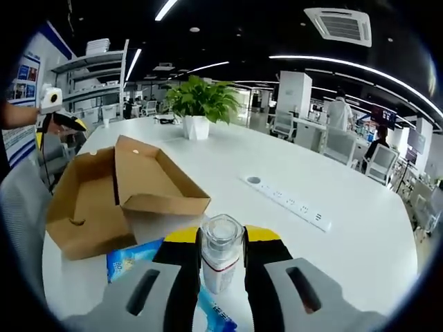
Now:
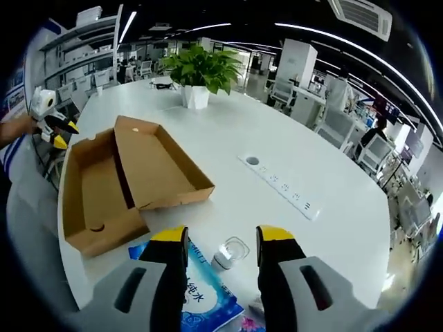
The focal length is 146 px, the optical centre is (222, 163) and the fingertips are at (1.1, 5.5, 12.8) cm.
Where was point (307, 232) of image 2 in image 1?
[321, 243]
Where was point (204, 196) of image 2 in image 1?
[199, 210]
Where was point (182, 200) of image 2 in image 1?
[174, 210]
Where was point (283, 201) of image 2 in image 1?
[290, 215]
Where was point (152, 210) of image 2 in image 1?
[141, 217]
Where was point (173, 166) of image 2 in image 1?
[169, 183]
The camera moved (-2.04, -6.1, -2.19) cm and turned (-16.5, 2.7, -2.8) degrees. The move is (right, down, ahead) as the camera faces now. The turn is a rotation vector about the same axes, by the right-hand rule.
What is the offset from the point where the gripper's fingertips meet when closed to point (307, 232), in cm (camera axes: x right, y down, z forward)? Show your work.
In image 1: (321, 243)
Lens distortion: too large to triangulate
Estimated depth ≈ 27.6 cm
Right of the camera ≈ 20.3 cm
Down from the camera ≈ 16.3 cm
From the fingertips = (right, down, depth) − fingertips = (20.3, 16.3, 27.6) − (1.1, 5.5, 12.8) = (19.2, 10.8, 14.8) cm
Between the fingers? no
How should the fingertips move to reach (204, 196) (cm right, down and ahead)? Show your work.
In image 1: (199, 210)
Lens distortion: small
Without the rotation = (199, 210) rotated by (16.5, -2.7, 2.8) degrees = (192, 165)
Shift in y = 165 − 196 = -31 px
Pixels from centre = 165 − 163 = 2 px
Depth = (focal length × move down − pixels from centre × move ahead) ÷ shift = (146 × (-6.1) − 2 × (-2.19)) ÷ (-31) = (-890.6 − (-4.38)) ÷ (-31) = -886.22 ÷ (-31) = 28.6 cm
Right of the camera ≈ -3.6 cm
Down from the camera ≈ 6.6 cm
From the fingertips = (right, down, depth) − fingertips = (-3.6, 6.6, 28.6) − (1.1, 5.5, 12.8) = (-4.7, 1.1, 15.8) cm
Between the fingers? no
